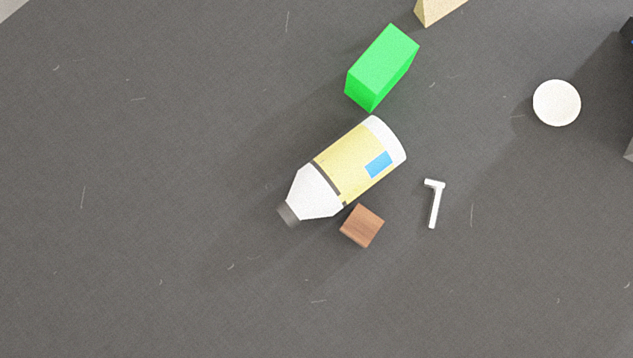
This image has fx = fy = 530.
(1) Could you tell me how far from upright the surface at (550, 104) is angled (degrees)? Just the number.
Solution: 90
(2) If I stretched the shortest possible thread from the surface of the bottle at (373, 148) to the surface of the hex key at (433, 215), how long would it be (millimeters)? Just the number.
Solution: 34
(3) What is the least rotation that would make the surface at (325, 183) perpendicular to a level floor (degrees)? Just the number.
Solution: 89
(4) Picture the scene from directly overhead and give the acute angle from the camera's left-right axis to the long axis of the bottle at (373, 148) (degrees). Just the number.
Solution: 38
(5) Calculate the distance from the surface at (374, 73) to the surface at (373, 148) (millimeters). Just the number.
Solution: 74
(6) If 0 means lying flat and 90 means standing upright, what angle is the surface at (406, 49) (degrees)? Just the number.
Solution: 0
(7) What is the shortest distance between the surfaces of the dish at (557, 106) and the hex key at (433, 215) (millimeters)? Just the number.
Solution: 125
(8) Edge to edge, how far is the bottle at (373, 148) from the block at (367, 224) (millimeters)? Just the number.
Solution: 6
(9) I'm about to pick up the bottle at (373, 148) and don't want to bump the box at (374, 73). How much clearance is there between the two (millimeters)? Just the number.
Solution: 11
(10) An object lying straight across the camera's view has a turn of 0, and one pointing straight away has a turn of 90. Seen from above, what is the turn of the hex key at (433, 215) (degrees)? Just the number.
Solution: 77
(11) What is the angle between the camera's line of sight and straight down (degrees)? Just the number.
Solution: 8
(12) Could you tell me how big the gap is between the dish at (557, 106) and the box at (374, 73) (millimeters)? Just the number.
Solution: 140
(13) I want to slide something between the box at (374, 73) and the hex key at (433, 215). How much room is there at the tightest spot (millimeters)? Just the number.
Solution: 94
